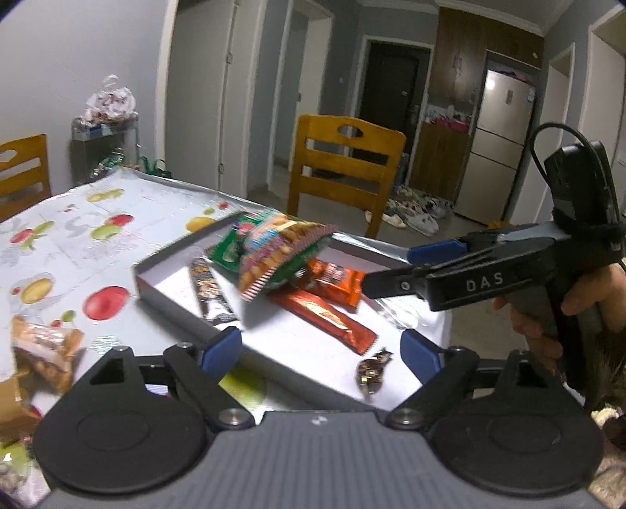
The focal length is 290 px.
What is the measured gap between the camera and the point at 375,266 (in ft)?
1.104

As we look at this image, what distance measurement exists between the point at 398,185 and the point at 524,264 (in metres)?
3.202

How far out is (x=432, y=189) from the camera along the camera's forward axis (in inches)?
126.36

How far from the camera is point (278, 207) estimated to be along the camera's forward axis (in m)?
2.459

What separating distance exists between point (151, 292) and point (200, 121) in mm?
2519

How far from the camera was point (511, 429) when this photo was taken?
0.043 m

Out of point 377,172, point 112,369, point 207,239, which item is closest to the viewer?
point 112,369

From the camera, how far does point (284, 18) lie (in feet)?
6.184

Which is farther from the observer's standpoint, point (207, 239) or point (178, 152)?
point (178, 152)

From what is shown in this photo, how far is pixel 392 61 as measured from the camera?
3.099 m

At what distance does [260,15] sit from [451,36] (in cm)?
222.6

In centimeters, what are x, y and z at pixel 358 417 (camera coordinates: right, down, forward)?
(0.9, 3.7, 6.1)

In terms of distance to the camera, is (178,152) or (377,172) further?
(178,152)

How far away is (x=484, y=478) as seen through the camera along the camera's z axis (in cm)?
3.4

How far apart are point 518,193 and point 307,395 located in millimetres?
3070

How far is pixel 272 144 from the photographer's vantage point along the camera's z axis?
8.466 feet

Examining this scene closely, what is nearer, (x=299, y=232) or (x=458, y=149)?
(x=299, y=232)

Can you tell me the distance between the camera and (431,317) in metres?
0.291

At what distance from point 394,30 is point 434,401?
424.4 cm

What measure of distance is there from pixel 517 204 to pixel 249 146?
2.556 meters

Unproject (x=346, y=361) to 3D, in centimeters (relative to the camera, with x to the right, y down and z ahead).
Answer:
(2.5, 8.8, 24.0)

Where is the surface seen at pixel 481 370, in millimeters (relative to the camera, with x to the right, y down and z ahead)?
(55, 38, 82)

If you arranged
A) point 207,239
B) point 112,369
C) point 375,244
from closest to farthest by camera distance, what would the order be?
1. point 112,369
2. point 207,239
3. point 375,244
